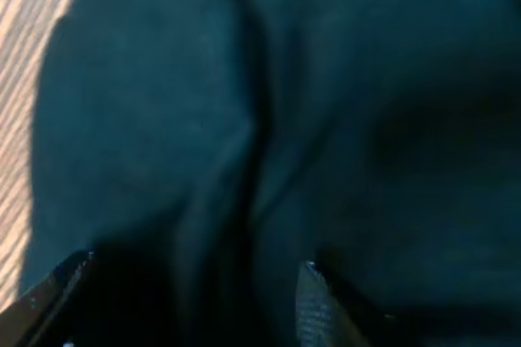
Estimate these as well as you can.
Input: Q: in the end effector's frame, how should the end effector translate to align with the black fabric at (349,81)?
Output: 3.3cm to the right, 3.3cm up
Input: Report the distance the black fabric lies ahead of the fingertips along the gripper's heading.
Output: 2.4cm
